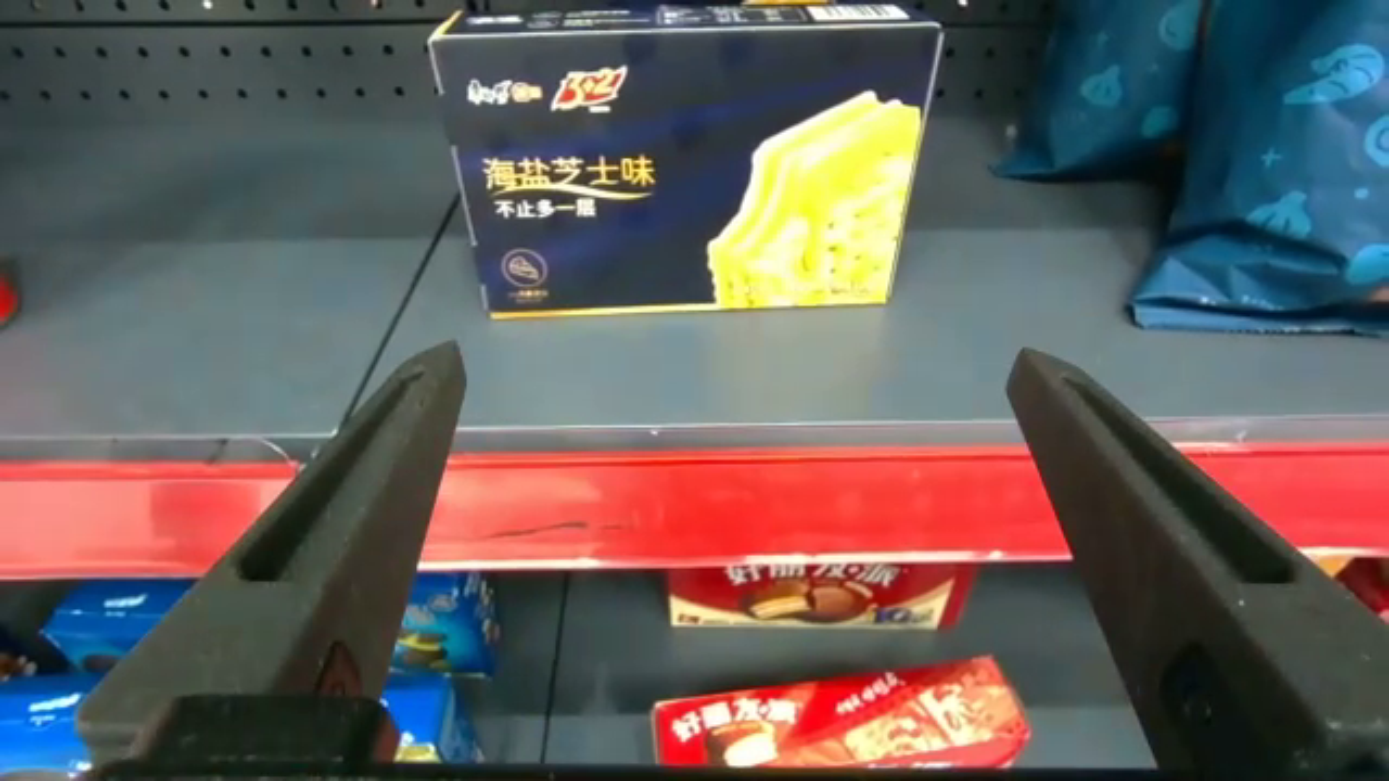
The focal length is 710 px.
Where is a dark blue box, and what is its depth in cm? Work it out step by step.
Location: (689, 161)
Edges: (456, 167), (918, 150)
Span in pixels = sqrt((918 - 456)^2 + (167 - 150)^2) = 462 px
Physical span: about 15.7 cm
Depth = focal length * physical span / span in pixels = 710 * 15.7 / 462 = 24.1 cm
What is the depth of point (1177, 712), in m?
0.080
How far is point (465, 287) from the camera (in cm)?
29.7
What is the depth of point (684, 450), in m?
0.233
